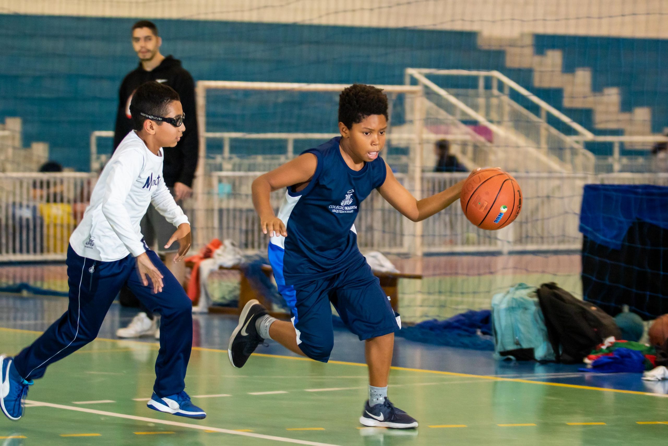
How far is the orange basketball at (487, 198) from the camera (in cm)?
759.2
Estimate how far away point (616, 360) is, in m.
10.06
